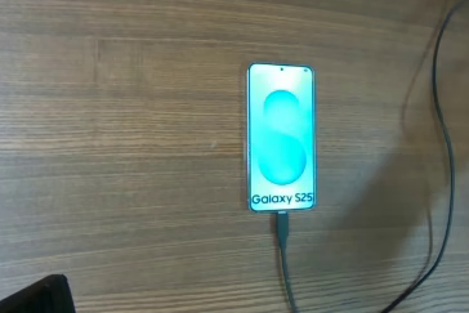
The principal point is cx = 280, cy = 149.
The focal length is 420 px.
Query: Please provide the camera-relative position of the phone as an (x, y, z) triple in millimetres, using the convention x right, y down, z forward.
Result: (1, -66, 419)
